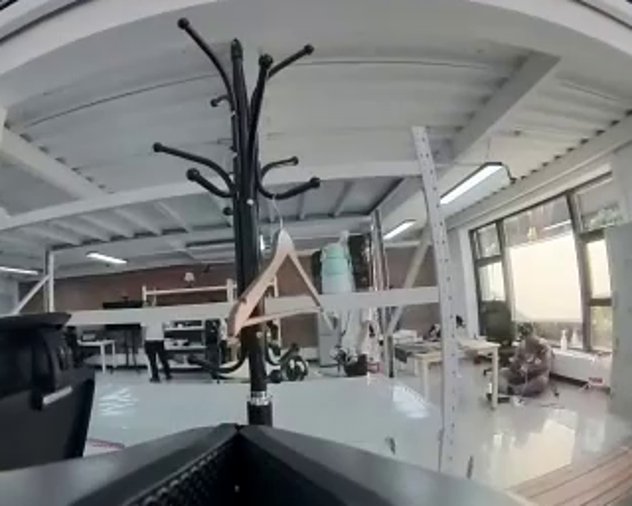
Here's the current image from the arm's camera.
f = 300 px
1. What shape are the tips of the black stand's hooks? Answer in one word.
Round
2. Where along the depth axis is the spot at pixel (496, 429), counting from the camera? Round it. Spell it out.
Two hundred fifty centimetres.
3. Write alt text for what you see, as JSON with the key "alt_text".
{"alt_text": "A wooden hanger on a black coat stand in a bright workshop, with large windows and people in the background"}
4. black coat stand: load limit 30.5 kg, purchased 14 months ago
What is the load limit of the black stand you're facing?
30.5 kg
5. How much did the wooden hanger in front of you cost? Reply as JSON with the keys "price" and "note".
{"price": null, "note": "The hanger's price can't be told from the photo"}
